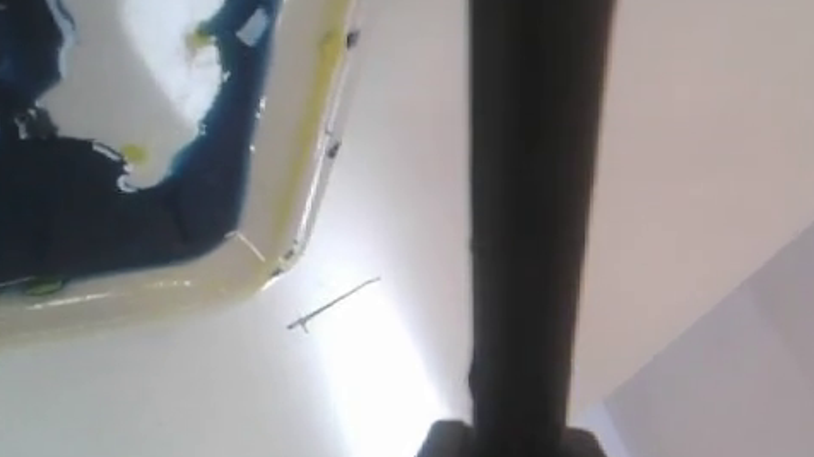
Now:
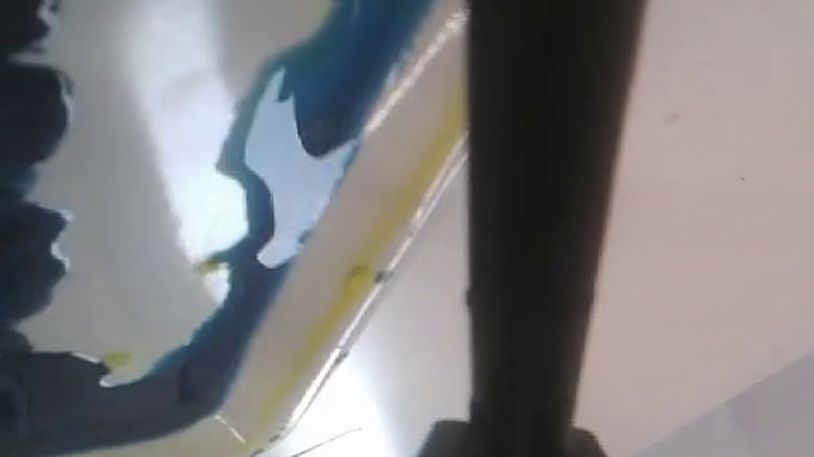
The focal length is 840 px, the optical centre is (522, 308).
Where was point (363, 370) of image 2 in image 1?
[364, 194]
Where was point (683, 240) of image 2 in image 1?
[648, 40]
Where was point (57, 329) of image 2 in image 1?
[74, 109]
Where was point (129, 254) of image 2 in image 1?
[125, 17]
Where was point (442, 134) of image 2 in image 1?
out of view
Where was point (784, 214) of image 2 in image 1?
[745, 11]
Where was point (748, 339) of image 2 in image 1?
[745, 189]
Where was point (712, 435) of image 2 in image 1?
[734, 321]
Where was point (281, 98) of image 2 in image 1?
out of view
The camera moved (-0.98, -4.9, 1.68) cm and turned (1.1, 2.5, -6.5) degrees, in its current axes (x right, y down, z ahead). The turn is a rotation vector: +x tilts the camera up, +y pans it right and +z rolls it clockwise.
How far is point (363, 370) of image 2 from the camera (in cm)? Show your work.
Match in image 1: (364, 194)
Lens distortion: small
With the camera's turn undone = (364, 194) rotated by (-1.1, -2.5, 6.5) degrees = (339, 190)
Shift in y = 190 - 370 = -180 px
Pixels from centre = 190 - 308 = -118 px
Depth = (focal length · move down - pixels from centre · move ahead) / shift = (840 · (-4.9) - (-118) · 1.68) / (-180) = (-4116 - (-198.24)) / (-180) = -3917.76 / (-180) = 21.8 cm
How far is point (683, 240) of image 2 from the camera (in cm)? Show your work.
Match in image 1: (648, 40)
Lens distortion: small
With the camera's turn undone = (648, 40) rotated by (-1.1, -2.5, 6.5) degrees = (638, 73)
Shift in y = 73 - 240 = -167 px
Pixels from centre = 73 - 308 = -235 px
Depth = (focal length · move down - pixels from centre · move ahead) / shift = (840 · (-4.9) - (-235) · 1.68) / (-167) = (-4116 - (-394.8)) / (-167) = -3721.2 / (-167) = 22.3 cm
